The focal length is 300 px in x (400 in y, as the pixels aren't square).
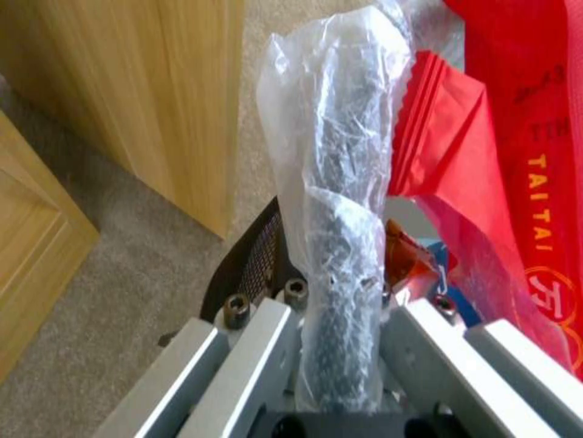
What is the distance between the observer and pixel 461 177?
126mm

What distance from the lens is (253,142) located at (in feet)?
1.80

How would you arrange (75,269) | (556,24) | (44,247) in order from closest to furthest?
(556,24)
(44,247)
(75,269)

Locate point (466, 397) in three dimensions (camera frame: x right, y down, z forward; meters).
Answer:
(0.039, 0.030, 0.065)

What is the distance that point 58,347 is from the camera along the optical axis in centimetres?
38.5

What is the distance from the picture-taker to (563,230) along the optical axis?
0.11 metres

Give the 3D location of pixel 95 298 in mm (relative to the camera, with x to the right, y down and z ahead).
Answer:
(-274, 82, 412)

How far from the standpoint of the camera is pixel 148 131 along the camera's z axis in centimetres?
34.7

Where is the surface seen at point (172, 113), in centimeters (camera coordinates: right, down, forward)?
(-11.8, -8.1, 29.6)

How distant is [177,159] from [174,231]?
133 millimetres

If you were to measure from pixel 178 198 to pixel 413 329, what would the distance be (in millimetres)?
421

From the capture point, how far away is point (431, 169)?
12.7 cm

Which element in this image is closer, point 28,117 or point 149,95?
point 149,95

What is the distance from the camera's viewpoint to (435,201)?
0.441 feet

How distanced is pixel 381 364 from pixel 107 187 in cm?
49.1

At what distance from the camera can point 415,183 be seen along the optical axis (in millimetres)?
129

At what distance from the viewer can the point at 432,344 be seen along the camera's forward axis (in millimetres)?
74

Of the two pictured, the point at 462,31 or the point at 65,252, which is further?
the point at 65,252

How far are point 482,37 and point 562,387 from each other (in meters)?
0.10

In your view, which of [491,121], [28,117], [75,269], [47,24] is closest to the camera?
[491,121]

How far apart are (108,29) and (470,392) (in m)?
0.31

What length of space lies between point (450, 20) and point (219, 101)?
18.2cm
